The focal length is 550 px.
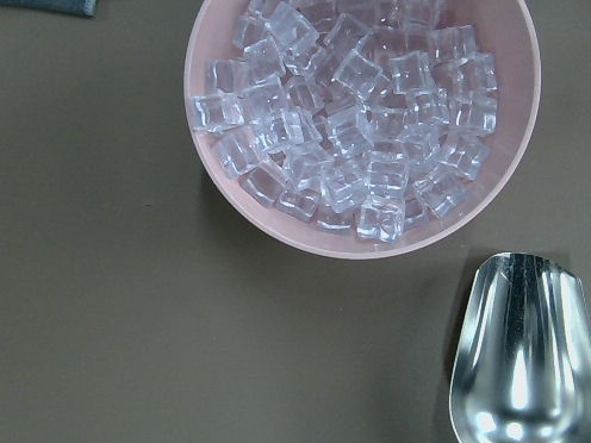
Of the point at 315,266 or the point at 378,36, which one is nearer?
the point at 378,36

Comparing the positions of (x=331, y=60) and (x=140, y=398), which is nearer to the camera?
(x=331, y=60)

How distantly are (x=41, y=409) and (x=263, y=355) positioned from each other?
0.601ft

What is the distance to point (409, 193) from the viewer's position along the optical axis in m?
0.332

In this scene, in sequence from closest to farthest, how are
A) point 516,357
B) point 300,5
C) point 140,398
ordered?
point 300,5 < point 516,357 < point 140,398

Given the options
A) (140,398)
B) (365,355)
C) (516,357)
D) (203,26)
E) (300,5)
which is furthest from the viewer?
(140,398)

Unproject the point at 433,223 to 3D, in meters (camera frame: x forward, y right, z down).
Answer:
(0.317, 0.080, 0.001)

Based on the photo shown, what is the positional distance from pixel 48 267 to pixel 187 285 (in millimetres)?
112

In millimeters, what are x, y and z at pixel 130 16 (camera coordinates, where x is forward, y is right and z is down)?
(421, -125, -156)

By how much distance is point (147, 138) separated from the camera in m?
0.424

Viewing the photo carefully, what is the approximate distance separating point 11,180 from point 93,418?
0.196 meters

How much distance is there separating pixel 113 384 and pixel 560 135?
38.0 centimetres

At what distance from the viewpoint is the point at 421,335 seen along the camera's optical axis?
1.309ft

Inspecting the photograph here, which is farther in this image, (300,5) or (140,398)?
(140,398)

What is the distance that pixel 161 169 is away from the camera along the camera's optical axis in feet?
1.388

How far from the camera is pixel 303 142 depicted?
1.110ft

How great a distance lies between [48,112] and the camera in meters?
0.434

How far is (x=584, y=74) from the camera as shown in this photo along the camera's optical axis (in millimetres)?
374

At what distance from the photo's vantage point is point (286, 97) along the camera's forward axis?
339 millimetres

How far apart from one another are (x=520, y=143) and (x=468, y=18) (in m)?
0.098

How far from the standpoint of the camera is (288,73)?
1.160ft

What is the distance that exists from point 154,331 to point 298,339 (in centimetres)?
11.1

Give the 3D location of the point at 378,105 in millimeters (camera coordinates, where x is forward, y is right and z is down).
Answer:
(352, 54, -75)
